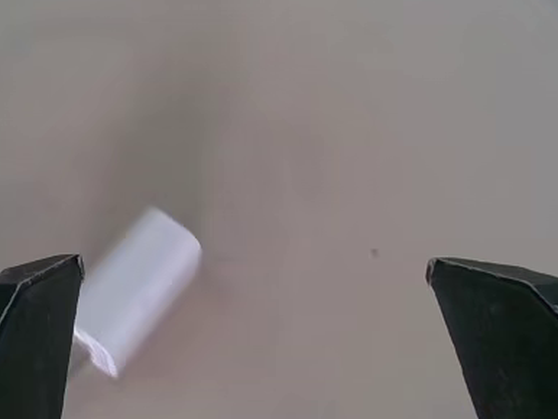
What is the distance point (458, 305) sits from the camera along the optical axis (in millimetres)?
98

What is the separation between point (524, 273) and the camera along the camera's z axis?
0.280 feet

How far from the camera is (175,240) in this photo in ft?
0.54

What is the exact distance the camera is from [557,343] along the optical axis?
0.07 meters

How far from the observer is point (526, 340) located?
0.08m

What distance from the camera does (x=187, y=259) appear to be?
167 millimetres
